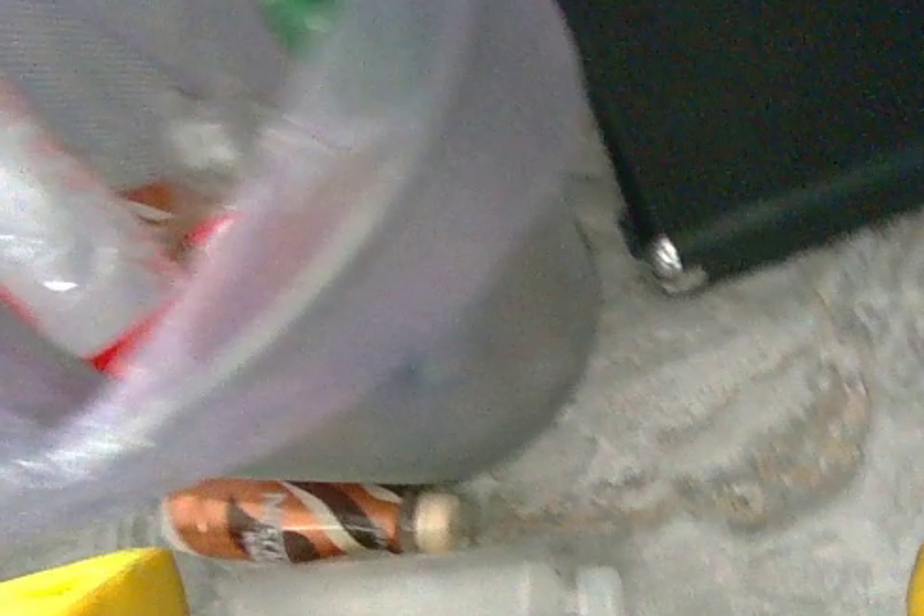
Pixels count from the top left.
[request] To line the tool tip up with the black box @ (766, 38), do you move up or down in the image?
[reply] Up
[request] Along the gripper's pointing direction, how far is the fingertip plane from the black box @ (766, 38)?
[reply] 13.8 inches
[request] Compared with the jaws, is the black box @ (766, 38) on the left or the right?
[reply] Right
